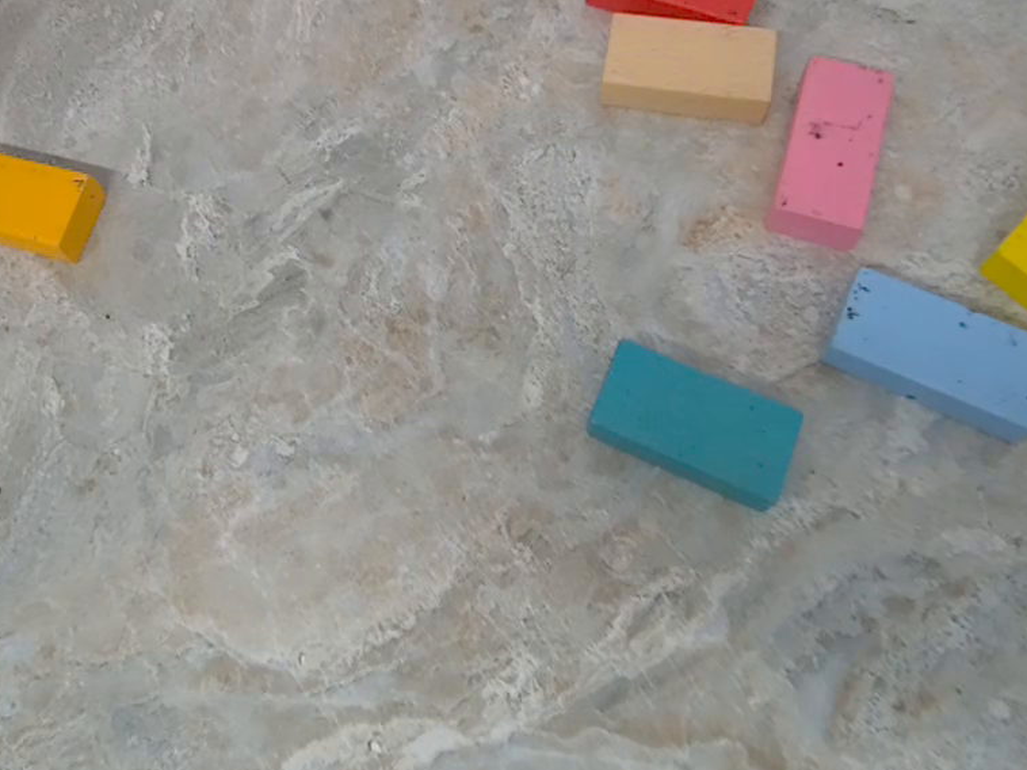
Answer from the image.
the blue block at pixel (693,423) actual length: 0.06 meters.
width of the blue block at pixel (693,423): 0.03 meters.
